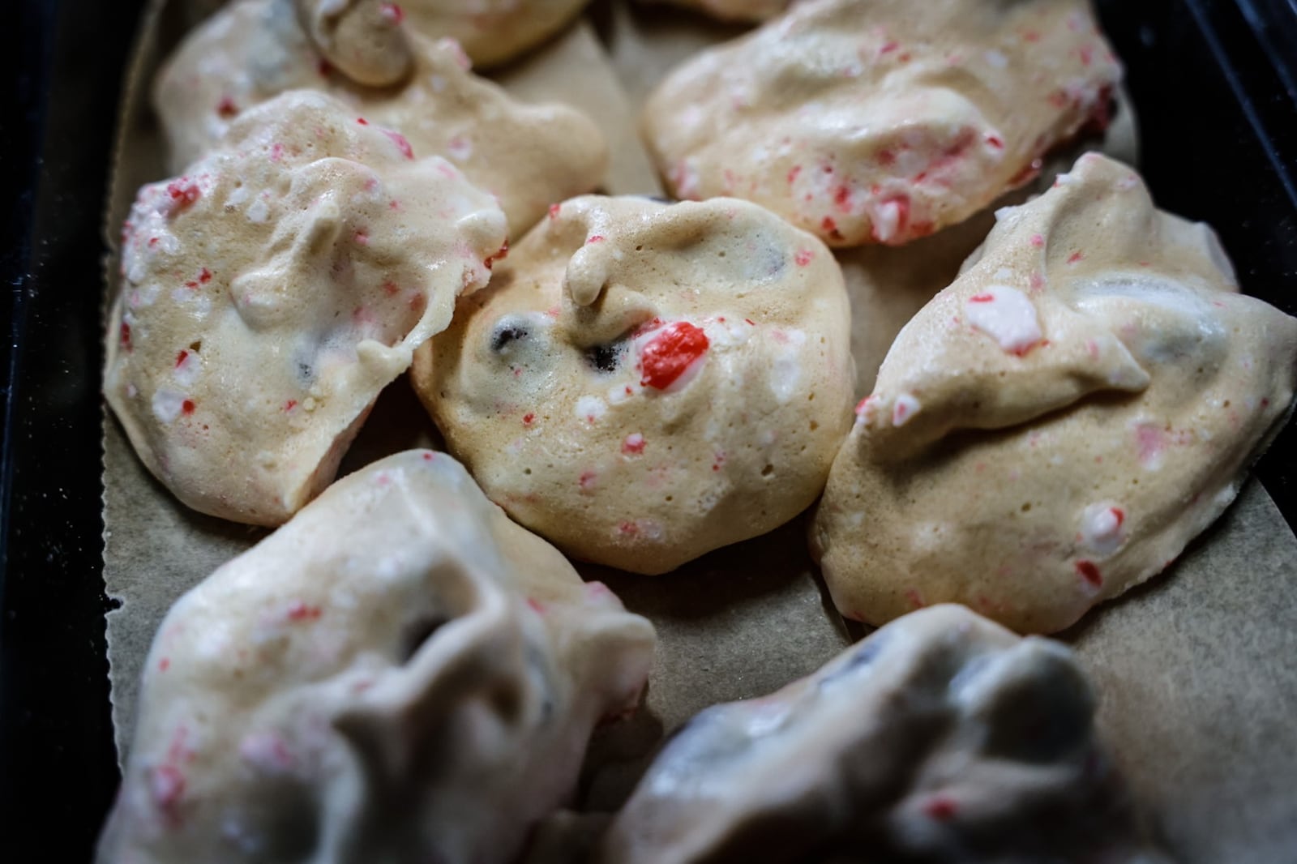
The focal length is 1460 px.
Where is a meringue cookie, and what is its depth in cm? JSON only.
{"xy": [648, 379], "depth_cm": 17.5}
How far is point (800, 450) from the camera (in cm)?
17.9
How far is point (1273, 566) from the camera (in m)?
0.17
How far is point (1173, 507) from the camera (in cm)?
17.1
